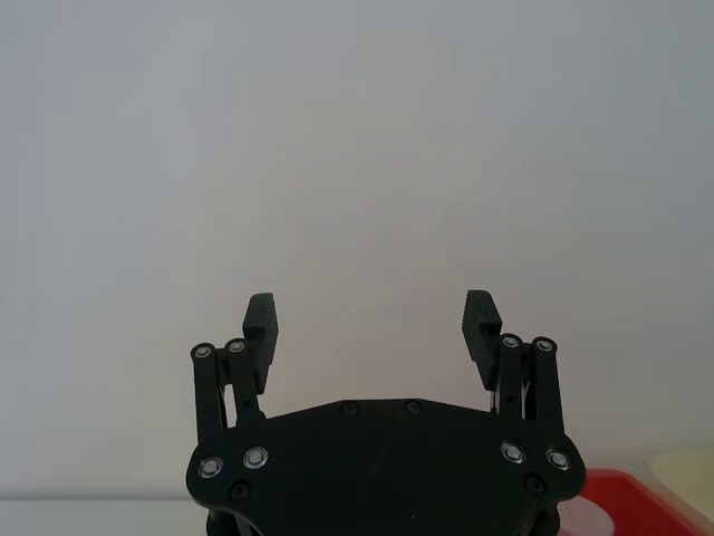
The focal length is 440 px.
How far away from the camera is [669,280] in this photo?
462 mm

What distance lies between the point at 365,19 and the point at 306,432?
1.165ft

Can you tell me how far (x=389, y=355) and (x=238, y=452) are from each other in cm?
34.5

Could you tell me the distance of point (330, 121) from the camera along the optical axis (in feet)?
1.257

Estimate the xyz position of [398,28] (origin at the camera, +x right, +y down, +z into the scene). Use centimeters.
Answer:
(3.6, -20.3, 36.7)

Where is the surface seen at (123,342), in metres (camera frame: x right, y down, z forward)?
(-0.230, 0.072, 0.432)

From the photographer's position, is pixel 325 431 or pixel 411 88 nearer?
pixel 325 431

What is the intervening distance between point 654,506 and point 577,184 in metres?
0.325

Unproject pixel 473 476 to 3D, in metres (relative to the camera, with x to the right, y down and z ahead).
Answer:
(0.027, 0.047, 0.100)

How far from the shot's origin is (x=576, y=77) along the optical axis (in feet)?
1.278

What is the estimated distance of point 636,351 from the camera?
18.40 inches

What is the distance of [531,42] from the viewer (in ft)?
1.241

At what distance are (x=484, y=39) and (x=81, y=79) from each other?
0.342 meters

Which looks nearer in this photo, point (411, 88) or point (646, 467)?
point (411, 88)

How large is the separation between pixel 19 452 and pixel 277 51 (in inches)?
19.13

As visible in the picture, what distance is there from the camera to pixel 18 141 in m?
0.372

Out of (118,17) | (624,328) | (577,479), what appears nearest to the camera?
(577,479)

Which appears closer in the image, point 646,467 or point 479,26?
point 479,26

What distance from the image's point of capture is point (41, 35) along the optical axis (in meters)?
0.352

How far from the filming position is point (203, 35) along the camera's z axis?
35.9 cm

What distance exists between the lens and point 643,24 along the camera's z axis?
384 millimetres

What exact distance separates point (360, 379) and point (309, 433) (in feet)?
1.140

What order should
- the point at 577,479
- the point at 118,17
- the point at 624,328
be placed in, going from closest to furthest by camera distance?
the point at 577,479 < the point at 118,17 < the point at 624,328
